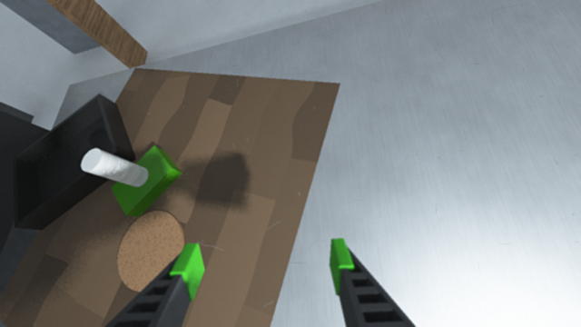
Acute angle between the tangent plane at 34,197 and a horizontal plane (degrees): 89 deg
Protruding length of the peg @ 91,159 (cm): 6.0 centimeters
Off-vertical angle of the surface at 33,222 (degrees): 1 deg
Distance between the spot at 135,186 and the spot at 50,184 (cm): 18.9 centimeters
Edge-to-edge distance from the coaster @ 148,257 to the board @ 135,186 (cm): 0.4 centimeters
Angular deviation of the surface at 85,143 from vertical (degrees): 90 deg
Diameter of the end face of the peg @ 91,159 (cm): 2.5 centimeters
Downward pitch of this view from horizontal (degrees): 64 deg
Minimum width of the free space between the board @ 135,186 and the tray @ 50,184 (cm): 2.8 centimeters
